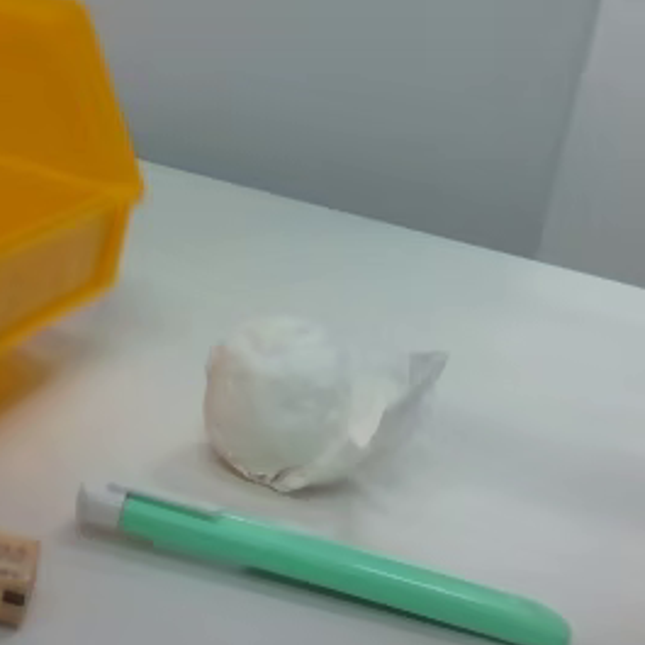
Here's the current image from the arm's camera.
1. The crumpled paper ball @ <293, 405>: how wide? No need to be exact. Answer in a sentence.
The width of the crumpled paper ball @ <293, 405> is 6 cm.
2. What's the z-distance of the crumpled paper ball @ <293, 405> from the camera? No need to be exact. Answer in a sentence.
Measured from the camera, the crumpled paper ball @ <293, 405> is 42 cm away.
